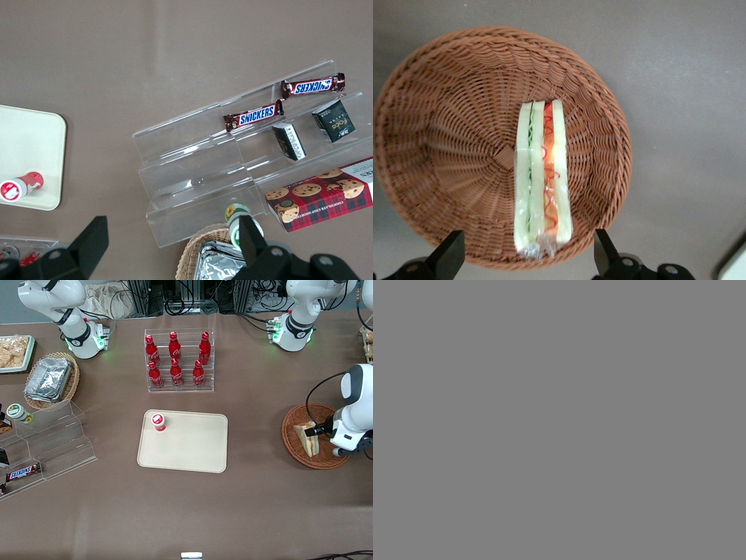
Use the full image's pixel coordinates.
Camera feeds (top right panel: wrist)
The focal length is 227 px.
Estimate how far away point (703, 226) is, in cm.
32.2
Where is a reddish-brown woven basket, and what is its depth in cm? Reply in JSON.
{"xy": [442, 117], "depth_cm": 26.7}
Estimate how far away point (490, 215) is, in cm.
30.3
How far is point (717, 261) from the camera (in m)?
0.340
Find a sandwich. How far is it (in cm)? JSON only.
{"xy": [542, 178], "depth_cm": 20.0}
